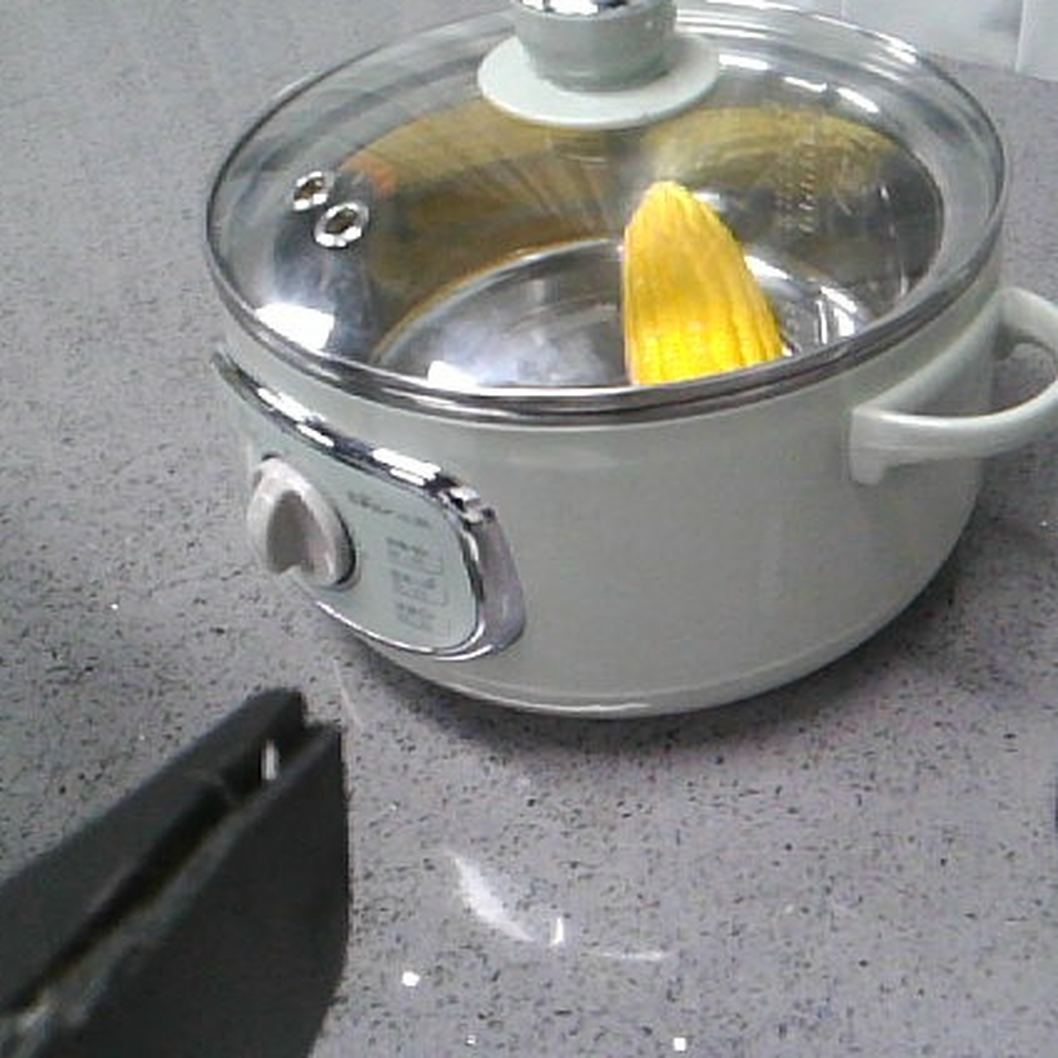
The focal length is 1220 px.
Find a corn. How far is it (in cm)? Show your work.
Pixel: (698, 317)
Edge pixels: (623, 292), (745, 265)
Size in pixels = √((745 - 623)² + (292 - 265)²) = 125 px
True size ≈ 4.2 cm
Distance from the camera = focal length × true size / size in pixels = 1220 × 4.2 / 125 = 41.0 cm
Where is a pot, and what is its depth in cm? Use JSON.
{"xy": [556, 536], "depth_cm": 30.9}
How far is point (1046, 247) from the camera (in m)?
0.58
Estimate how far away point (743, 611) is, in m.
0.34
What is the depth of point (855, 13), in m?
0.76
